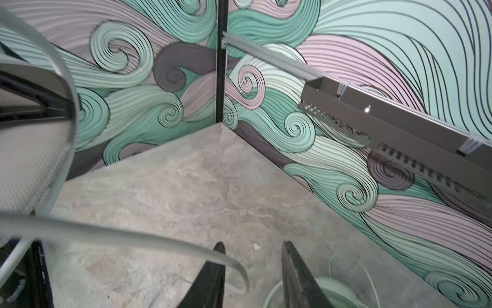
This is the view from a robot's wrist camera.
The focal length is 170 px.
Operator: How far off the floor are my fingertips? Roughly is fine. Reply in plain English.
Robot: The drop is 425mm.
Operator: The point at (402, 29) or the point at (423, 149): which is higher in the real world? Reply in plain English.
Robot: The point at (402, 29) is higher.
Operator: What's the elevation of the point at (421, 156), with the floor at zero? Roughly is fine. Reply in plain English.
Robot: It's 365mm up.
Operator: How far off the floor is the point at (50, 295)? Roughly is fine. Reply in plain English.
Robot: It's 0mm up.
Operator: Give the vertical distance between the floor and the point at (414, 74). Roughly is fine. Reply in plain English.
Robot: It's 458mm up.
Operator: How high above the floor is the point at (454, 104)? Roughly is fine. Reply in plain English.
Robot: Its height is 429mm.
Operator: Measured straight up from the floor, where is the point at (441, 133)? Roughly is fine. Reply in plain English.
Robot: Its height is 379mm.
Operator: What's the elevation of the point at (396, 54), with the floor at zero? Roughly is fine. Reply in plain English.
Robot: Its height is 482mm.
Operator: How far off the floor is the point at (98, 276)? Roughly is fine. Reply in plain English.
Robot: It's 0mm up.
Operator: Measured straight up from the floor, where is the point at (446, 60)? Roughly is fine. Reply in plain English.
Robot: Its height is 496mm.
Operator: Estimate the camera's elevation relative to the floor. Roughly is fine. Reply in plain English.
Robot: It's 523mm up.
